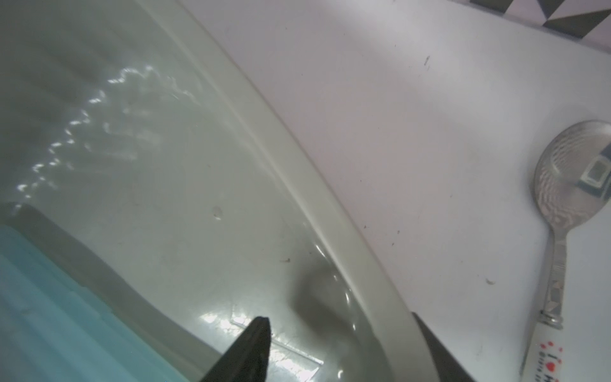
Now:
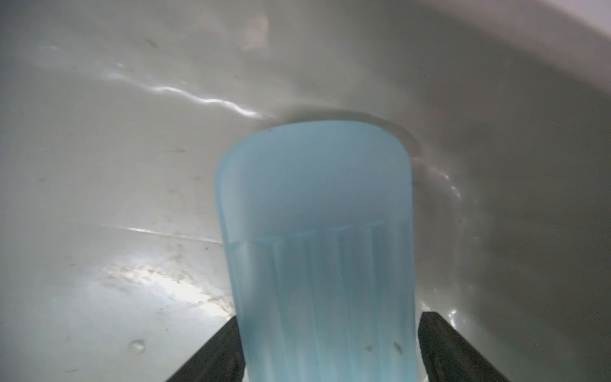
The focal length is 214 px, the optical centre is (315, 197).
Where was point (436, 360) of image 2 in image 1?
on the gripper
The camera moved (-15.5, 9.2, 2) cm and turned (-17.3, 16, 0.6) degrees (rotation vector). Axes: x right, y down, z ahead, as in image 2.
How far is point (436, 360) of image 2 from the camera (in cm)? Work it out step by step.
Same point in image 1: it moves with the camera, so can't triangulate
Depth by eye ≈ 7.3 cm
